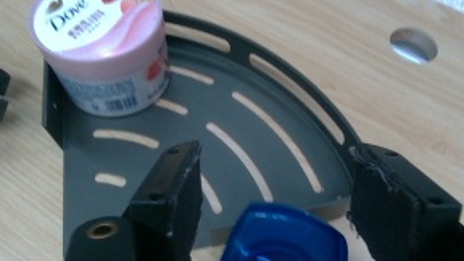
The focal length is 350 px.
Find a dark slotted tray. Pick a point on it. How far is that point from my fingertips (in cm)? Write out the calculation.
Where the fingertips would meet: pixel (270, 181), depth: about 11.2 cm
Dark slotted tray: pixel (239, 103), depth: about 31.2 cm
Forward = object depth - fingertip depth = 31.2 - 11.2 = 20.0 cm
Right of the fingertips: about -1.1 cm
Down from the fingertips: about -5.4 cm
Total distance = sqrt(forward^2 + right^2 + down^2) = sqrt(20.0^2 + (-1.1)^2 + (-5.4)^2) = 20.7 cm
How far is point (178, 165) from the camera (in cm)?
9.4
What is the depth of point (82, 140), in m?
0.286
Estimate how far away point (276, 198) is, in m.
0.271
